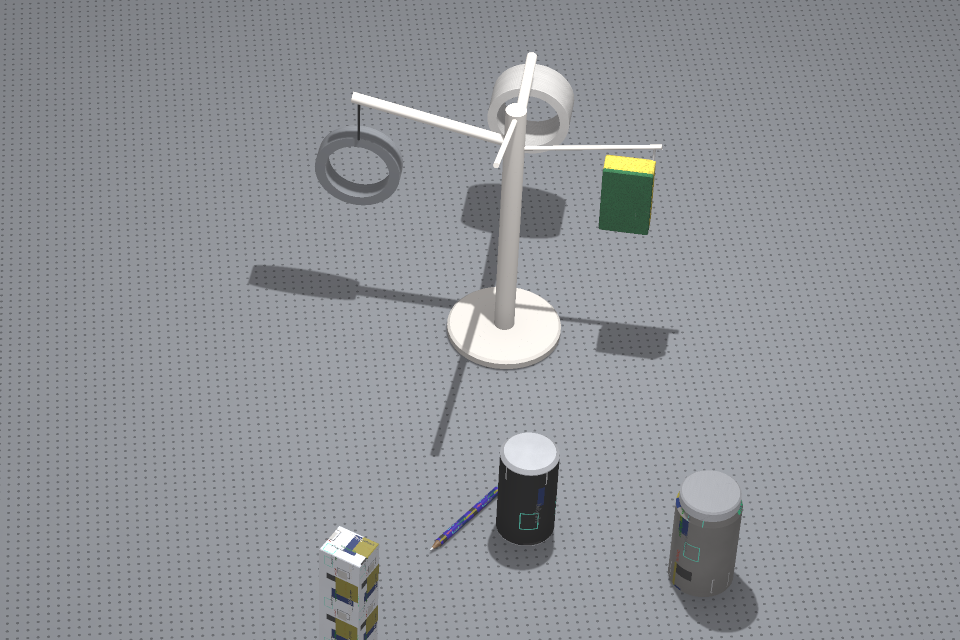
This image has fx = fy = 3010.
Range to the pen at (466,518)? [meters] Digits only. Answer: 3.39
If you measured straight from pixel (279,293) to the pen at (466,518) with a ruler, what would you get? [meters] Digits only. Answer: 0.44
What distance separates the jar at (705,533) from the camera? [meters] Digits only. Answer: 3.25
